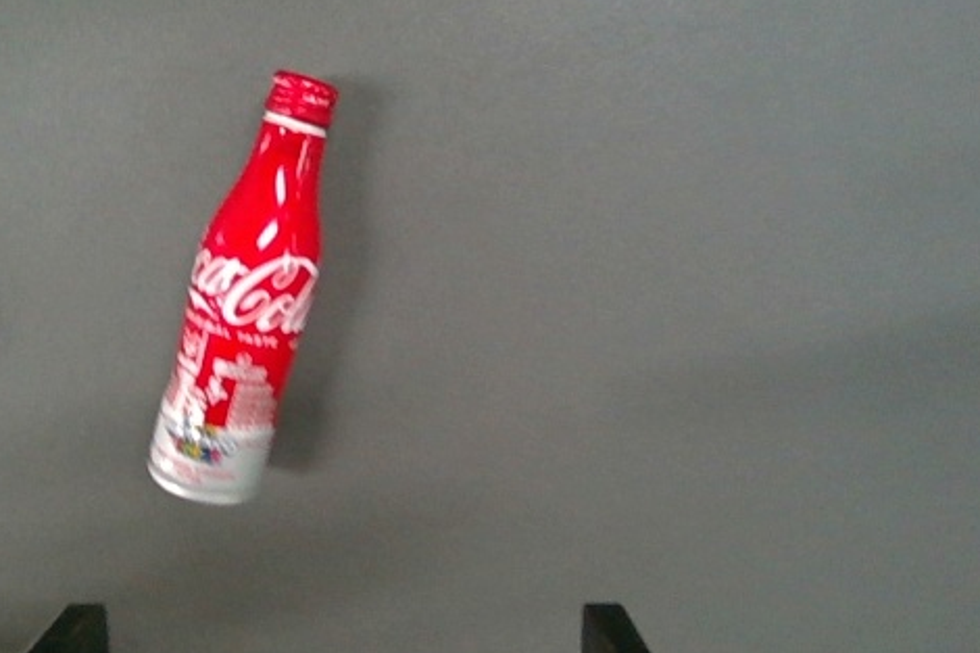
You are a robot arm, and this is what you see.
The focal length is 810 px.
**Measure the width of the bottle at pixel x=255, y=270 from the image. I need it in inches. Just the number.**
2.0

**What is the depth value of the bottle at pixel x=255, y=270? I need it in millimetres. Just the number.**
323

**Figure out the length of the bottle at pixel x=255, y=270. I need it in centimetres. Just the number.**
18.4

